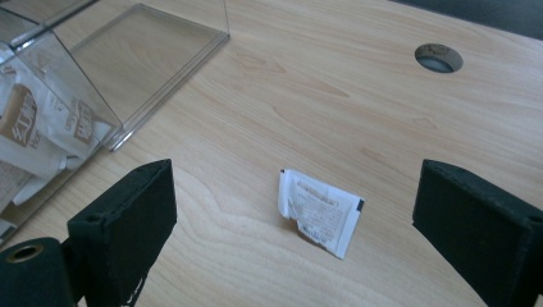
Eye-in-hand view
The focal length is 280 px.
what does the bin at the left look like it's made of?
It looks like clear plastic, probably acrylic.
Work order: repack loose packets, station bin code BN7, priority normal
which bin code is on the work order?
BN7
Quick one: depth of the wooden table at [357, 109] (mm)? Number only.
265
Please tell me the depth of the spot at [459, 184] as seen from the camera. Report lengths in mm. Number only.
73
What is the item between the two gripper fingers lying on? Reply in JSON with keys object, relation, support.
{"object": "small white packet", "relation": "on", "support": "wood-grain tabletop"}
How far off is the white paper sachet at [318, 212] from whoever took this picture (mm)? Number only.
204
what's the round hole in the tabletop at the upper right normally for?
It's normally for passing cables through the desk.
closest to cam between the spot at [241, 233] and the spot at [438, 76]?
spot at [241, 233]
